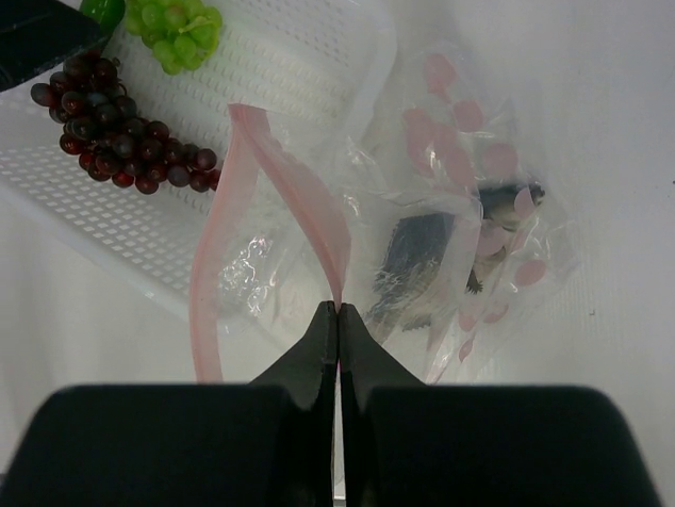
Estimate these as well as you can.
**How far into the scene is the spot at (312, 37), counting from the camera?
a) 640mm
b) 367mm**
b

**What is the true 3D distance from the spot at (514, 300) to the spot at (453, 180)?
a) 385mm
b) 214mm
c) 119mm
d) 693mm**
c

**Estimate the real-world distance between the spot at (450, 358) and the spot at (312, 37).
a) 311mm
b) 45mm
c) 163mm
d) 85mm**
a

